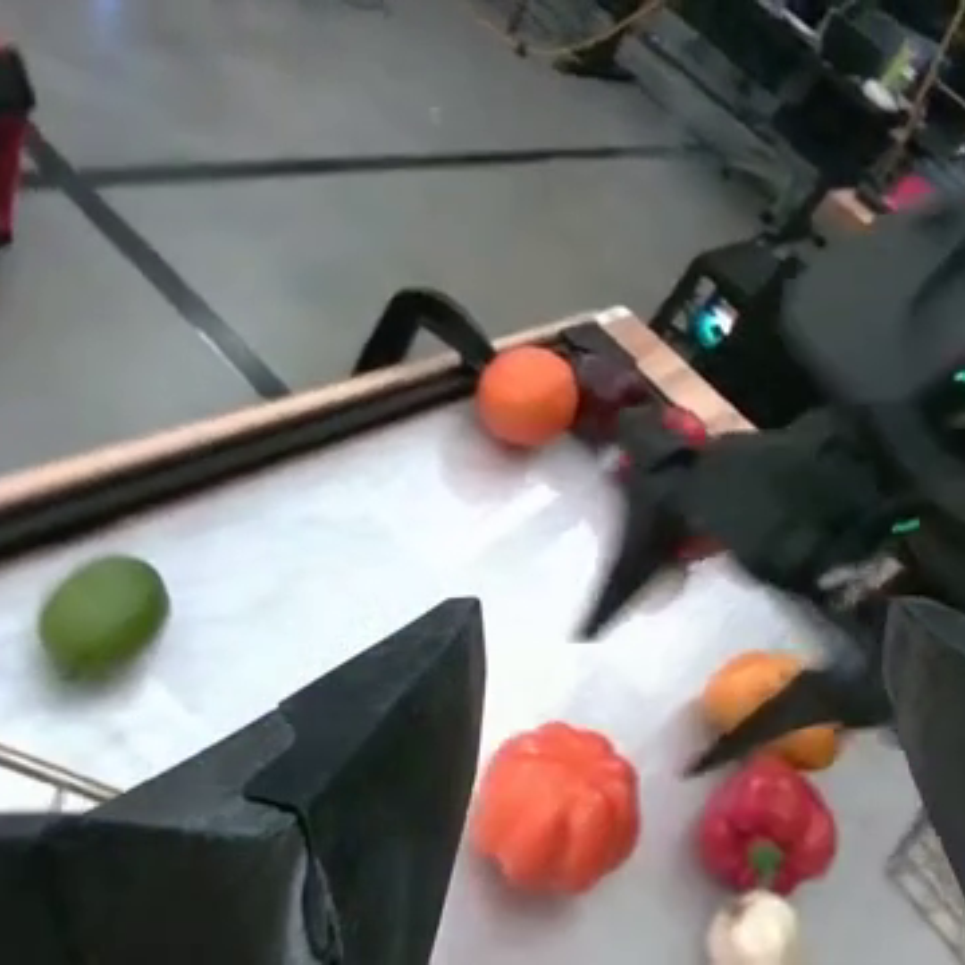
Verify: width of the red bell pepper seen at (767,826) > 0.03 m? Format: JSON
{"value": true}
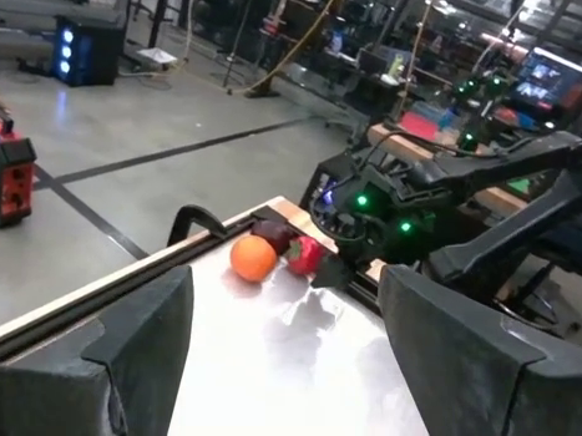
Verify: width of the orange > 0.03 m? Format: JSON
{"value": true}
